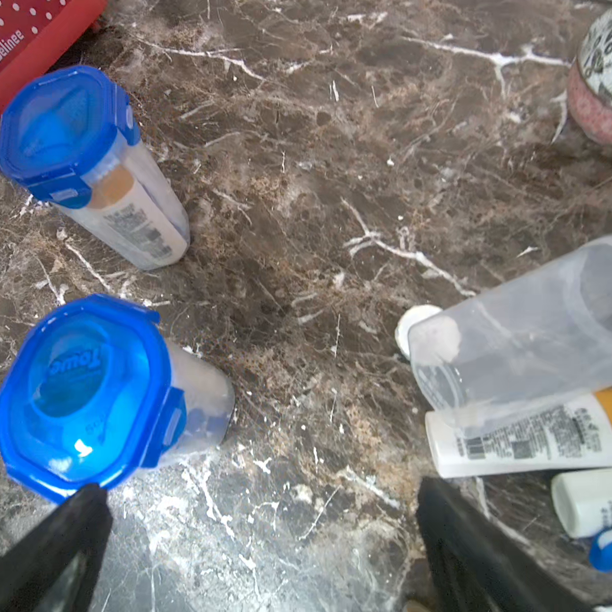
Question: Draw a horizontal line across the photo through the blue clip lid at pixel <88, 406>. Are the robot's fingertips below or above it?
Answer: below

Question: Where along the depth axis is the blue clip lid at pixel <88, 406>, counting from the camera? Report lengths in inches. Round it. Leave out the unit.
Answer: 6

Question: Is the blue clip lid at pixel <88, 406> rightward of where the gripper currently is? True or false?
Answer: false

